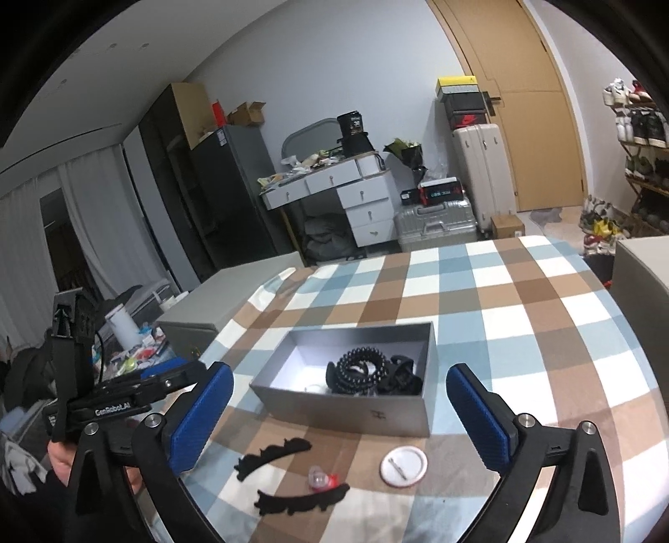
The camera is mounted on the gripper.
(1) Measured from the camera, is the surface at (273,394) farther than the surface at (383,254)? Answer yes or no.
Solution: No.
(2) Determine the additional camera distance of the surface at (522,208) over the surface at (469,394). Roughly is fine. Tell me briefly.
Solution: Something like 63 inches.
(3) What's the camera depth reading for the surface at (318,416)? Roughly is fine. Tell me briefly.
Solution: Its depth is about 9 inches.
